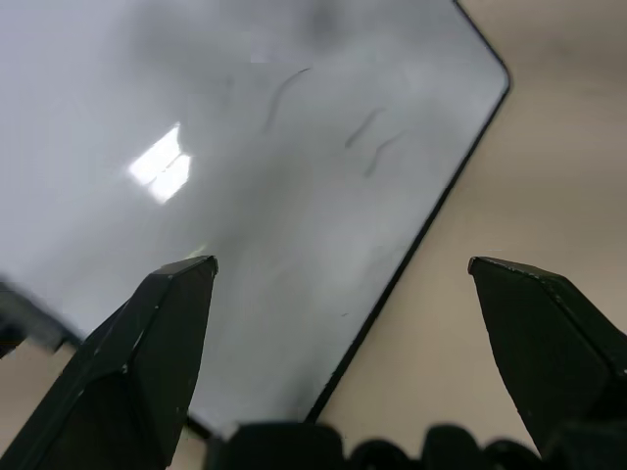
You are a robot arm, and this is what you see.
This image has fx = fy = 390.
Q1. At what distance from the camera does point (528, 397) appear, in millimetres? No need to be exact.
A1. 77

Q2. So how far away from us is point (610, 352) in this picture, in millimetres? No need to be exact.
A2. 61

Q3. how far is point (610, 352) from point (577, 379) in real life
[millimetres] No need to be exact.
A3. 7

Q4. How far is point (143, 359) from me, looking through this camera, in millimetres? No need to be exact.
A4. 62

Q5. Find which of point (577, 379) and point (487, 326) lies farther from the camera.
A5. point (487, 326)

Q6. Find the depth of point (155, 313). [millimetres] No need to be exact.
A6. 66

